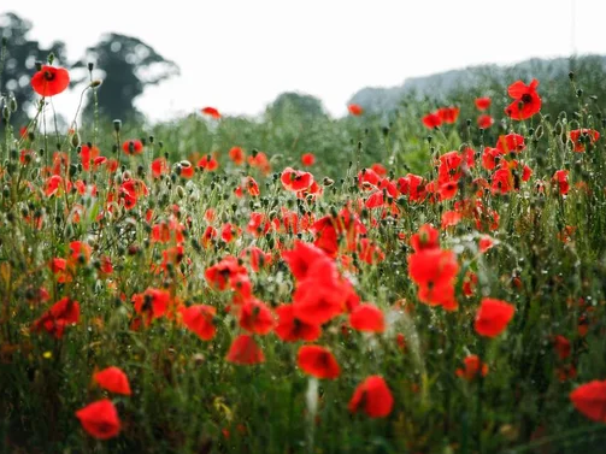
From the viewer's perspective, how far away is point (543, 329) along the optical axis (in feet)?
6.82

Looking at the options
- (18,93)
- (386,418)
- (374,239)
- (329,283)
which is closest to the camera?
(329,283)

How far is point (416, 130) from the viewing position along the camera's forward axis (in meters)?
7.61

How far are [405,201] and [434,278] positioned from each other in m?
1.30

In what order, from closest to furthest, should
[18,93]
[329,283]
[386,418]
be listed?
[329,283] < [386,418] < [18,93]

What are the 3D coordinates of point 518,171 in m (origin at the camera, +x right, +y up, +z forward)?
(0.95, 0.24, 3.05)

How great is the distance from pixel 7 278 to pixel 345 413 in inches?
46.2

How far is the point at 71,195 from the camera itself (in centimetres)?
317

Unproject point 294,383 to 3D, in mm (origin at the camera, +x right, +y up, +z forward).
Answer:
(-24, -445, 1941)

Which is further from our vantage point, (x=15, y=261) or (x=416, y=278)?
(x=15, y=261)

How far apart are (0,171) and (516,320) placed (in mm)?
2067

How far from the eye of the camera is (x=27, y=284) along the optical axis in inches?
85.7

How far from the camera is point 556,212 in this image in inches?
111

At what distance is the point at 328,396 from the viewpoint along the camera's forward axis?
5.91 feet

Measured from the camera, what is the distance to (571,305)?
214 cm

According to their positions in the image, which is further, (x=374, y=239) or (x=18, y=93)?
(x=18, y=93)

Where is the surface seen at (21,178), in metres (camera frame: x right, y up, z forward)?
(-1.07, 0.18, 2.55)

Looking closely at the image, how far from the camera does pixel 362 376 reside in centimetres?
179

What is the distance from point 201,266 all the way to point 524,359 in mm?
1103

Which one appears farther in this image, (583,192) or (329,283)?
(583,192)

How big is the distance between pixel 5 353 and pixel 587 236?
7.07ft

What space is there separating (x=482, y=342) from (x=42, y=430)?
1.43 metres

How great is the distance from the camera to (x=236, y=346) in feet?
5.89
